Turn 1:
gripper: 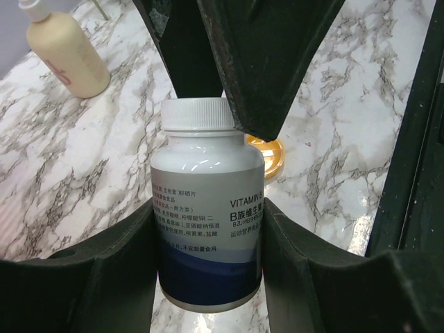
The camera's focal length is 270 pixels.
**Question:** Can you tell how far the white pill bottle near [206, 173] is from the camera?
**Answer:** 9.7 centimetres

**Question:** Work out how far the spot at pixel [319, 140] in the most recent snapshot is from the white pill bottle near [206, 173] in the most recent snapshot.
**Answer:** 32.8 centimetres

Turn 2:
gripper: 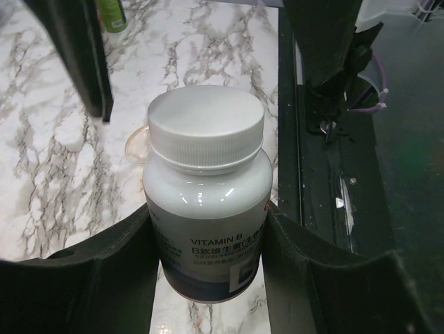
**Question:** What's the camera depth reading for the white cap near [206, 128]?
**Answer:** 7.8 centimetres

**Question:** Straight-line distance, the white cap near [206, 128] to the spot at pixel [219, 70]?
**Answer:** 46.7 centimetres

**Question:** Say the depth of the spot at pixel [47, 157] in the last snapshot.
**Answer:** 40.6 centimetres

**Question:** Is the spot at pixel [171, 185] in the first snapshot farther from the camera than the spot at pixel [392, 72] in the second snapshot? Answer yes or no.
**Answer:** no

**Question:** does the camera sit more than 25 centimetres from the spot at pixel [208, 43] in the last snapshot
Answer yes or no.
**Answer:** yes

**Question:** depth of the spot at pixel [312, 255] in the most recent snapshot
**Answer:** 7.4 centimetres

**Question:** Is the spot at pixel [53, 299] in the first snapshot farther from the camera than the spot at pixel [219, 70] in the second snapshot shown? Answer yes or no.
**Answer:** no

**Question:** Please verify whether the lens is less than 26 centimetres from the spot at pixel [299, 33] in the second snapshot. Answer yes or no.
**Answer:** yes

